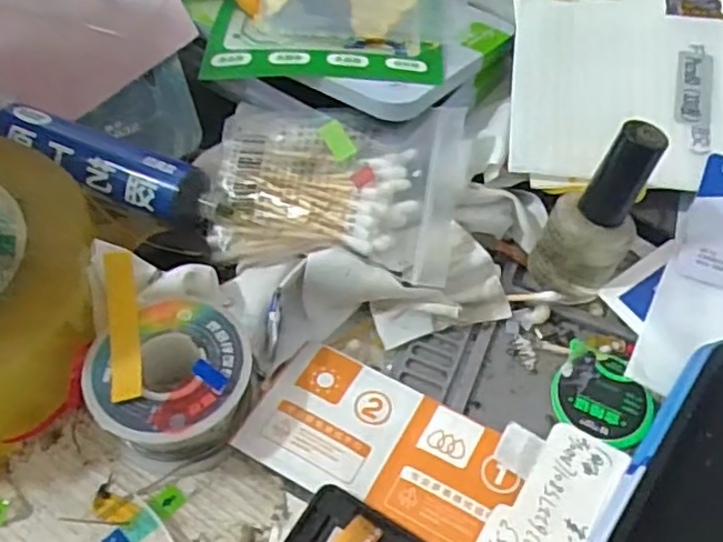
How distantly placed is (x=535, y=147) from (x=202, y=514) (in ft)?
0.617

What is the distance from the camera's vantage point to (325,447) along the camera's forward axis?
0.240 m

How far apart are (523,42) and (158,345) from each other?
0.639 ft

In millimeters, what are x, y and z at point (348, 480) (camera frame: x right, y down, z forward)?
(-4, 70, 233)

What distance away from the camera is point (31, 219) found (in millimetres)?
256

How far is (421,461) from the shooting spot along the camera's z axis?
0.777ft

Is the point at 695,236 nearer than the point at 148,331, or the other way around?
the point at 148,331

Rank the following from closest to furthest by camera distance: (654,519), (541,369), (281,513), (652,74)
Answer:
(654,519)
(281,513)
(541,369)
(652,74)

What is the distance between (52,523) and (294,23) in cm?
21.3

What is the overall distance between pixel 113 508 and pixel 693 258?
0.233 m

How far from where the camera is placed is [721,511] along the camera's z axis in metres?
0.216

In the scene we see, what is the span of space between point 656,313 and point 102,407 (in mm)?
200

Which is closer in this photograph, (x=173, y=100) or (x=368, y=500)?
(x=368, y=500)

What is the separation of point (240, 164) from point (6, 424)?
0.421 feet

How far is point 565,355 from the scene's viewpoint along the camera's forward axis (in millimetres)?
266

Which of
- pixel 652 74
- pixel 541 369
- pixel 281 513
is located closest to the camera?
pixel 281 513

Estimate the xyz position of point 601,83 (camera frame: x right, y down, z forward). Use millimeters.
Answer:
(102, -80, 291)

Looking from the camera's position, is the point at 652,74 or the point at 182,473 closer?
the point at 182,473

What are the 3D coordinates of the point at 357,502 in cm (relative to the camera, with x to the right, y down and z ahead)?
(-0.1, 7.5, 22.5)

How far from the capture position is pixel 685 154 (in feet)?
0.919

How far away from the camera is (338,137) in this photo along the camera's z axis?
0.915 ft

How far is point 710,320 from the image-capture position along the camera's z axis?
0.846 feet

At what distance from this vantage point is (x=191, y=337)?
0.243 m
